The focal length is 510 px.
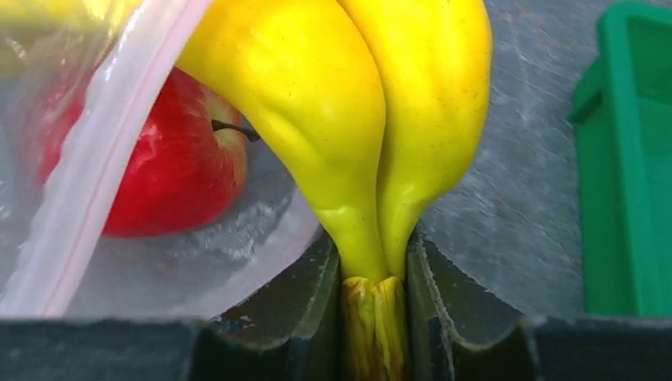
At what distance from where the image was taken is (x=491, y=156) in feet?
0.910

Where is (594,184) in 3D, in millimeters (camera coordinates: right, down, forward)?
(134, -3, 254)

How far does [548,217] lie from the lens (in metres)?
0.266

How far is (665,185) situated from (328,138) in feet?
0.853

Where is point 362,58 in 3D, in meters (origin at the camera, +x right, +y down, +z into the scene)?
(0.006, -0.028, 0.106)

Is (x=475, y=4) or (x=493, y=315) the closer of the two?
(x=493, y=315)

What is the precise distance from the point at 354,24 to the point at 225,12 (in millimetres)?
27

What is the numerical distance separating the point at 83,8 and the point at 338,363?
0.091 m

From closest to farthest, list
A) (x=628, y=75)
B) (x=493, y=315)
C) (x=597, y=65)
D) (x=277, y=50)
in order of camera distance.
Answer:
(x=493, y=315) → (x=277, y=50) → (x=628, y=75) → (x=597, y=65)

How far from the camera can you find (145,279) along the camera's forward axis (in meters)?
0.231

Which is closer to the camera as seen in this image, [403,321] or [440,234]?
[403,321]

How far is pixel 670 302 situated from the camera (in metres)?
0.252

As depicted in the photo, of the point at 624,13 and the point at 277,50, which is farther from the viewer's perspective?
the point at 624,13

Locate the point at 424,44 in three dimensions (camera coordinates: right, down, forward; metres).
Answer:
(0.019, -0.031, 0.106)

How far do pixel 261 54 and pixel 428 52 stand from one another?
34 millimetres

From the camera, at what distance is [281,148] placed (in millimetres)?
109

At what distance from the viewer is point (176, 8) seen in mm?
101

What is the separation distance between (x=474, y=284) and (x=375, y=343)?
2.6 centimetres

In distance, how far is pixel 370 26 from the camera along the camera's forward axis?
0.108 metres

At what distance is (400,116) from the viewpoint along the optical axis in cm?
11.0

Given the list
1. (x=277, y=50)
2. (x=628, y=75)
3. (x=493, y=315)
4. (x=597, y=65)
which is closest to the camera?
(x=493, y=315)

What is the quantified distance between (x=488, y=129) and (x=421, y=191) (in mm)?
185

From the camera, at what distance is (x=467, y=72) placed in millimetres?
106
